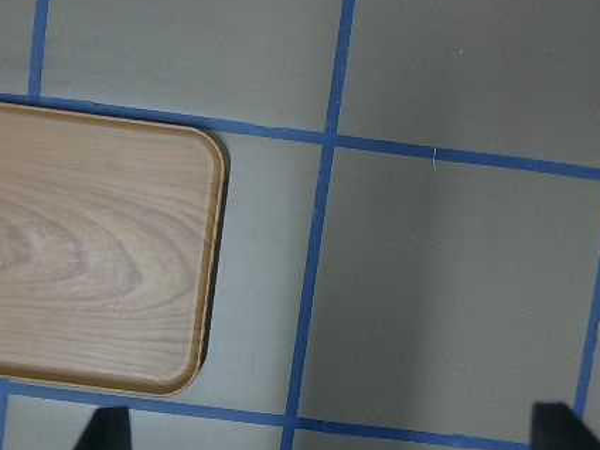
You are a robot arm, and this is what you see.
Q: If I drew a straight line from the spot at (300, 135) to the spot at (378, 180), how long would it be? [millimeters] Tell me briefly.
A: 74 millimetres
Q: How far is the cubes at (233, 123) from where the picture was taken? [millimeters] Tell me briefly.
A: I can't tell, because I don't see any cubes.
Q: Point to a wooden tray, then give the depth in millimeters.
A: (17, 239), 531 millimetres
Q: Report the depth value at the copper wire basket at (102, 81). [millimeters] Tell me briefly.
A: No copper wire basket in view, so I can't say.
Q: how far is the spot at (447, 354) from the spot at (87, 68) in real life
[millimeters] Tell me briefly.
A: About 381 millimetres.
